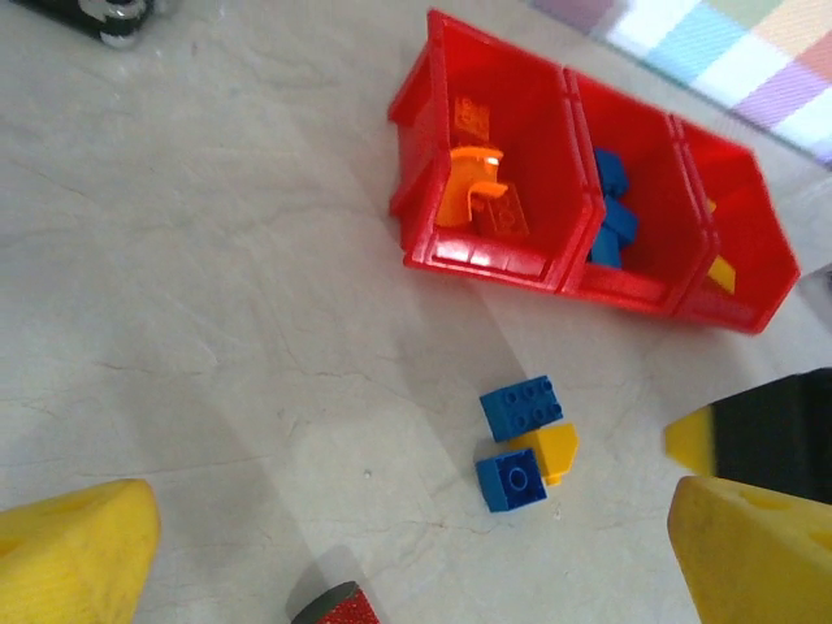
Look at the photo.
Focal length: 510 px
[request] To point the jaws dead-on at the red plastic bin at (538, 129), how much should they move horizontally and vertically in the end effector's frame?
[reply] Right 10.2 cm, then up 2.8 cm.
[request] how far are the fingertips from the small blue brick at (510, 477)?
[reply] 23.1 cm.
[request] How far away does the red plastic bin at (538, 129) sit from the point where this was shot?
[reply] 39.8 cm.
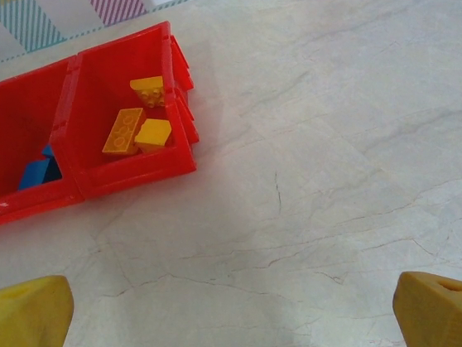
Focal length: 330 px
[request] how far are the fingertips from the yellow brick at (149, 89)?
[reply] 33.6 cm.
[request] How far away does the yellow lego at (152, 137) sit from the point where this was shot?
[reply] 33.9 cm.
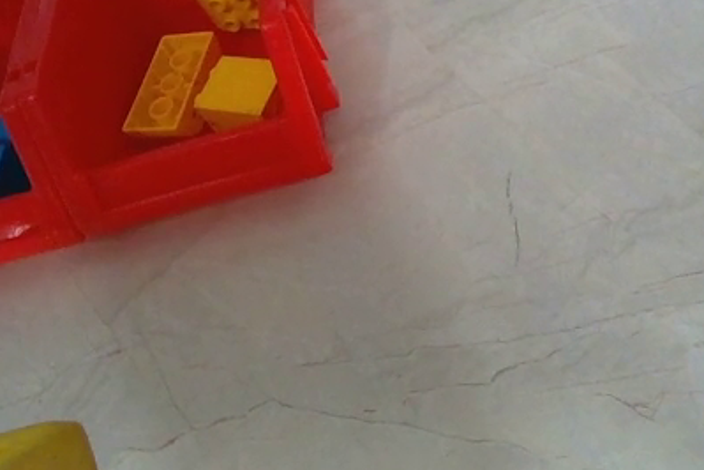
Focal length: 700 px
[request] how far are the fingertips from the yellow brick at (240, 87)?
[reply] 26.3 cm.
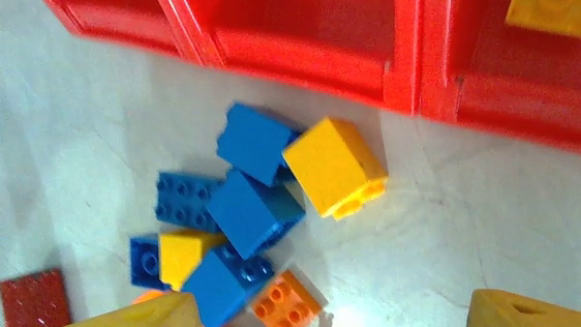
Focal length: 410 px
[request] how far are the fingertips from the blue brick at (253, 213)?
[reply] 12.9 cm.
